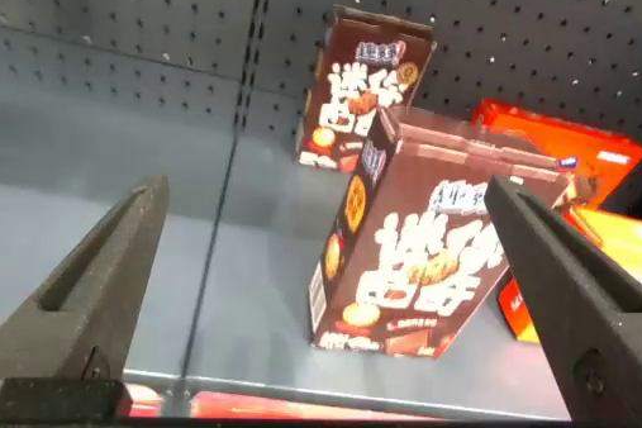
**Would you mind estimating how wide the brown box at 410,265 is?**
roughly 9.5 cm

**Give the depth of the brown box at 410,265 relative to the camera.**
roughly 21.8 cm

